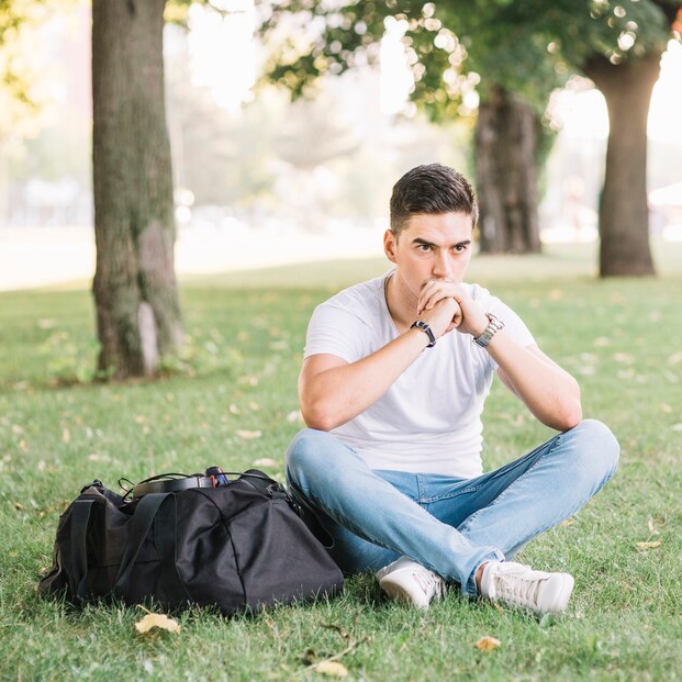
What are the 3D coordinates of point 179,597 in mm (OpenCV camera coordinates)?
(-516, 822, 3331)

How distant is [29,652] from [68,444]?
326 cm

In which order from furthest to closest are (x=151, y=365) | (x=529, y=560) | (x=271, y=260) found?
1. (x=271, y=260)
2. (x=151, y=365)
3. (x=529, y=560)

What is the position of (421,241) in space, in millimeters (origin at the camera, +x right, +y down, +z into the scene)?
(283, -353, 3684)

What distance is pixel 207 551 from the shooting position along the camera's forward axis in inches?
130

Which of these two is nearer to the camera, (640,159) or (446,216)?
(446,216)

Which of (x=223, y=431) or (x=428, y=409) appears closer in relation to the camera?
(x=428, y=409)

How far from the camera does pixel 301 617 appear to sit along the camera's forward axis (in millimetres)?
3347

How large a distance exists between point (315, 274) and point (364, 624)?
2028cm

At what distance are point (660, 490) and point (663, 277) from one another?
1485cm

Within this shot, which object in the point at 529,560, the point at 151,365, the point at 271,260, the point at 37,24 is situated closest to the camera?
the point at 529,560

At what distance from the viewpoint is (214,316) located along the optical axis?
13.8 meters

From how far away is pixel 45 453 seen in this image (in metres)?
6.09

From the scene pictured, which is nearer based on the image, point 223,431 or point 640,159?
point 223,431

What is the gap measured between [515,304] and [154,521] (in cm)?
1140

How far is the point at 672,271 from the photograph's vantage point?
2114cm

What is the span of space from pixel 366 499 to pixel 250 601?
498 millimetres

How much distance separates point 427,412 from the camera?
12.6 feet

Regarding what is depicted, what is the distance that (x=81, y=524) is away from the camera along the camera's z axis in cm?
342

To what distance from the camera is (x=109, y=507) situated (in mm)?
3400

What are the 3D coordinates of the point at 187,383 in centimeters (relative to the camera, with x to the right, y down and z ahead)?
(-125, 35, 844)

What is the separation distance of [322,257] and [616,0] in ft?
58.8

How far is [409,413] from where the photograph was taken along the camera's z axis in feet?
12.4
